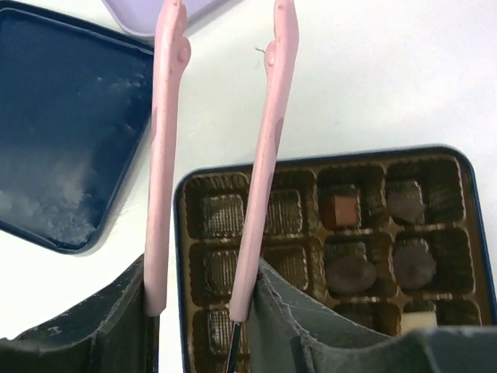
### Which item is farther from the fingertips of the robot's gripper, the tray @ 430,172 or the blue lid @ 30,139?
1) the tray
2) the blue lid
2

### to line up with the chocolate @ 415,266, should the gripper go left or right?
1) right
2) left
1

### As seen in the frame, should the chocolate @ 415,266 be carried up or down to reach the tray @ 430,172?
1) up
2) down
1

